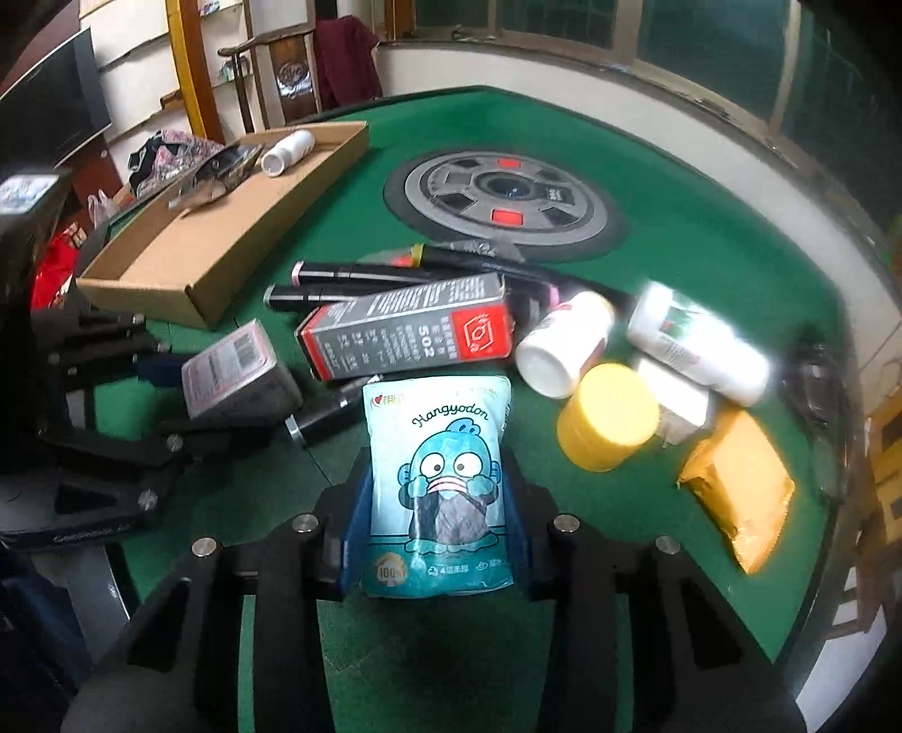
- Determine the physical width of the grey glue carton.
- 0.033 metres.
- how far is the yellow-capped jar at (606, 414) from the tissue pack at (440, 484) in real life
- 0.074 metres.
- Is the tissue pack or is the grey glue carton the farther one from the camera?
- The grey glue carton.
